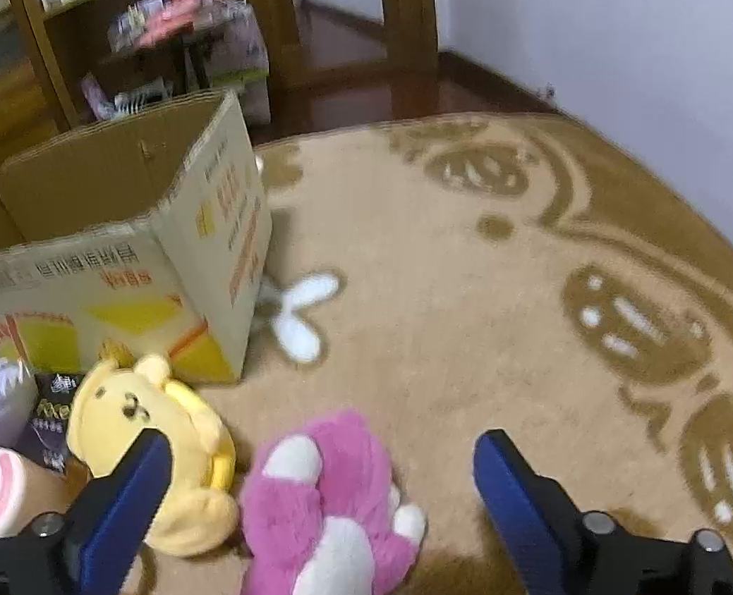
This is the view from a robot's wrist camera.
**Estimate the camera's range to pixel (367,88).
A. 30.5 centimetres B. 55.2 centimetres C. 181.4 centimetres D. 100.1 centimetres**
C

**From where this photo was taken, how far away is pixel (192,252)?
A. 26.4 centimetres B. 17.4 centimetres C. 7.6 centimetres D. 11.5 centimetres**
B

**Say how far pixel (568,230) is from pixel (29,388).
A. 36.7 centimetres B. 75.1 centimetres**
A

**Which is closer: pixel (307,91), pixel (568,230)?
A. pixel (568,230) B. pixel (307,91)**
A

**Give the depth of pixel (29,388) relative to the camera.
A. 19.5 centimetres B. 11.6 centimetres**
A

